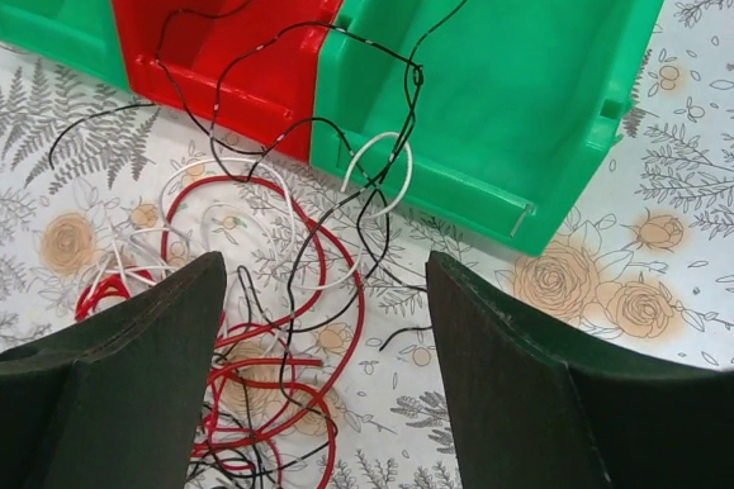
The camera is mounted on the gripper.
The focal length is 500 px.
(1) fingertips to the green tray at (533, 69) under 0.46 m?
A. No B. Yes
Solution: B
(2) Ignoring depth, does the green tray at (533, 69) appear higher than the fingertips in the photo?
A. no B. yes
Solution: B
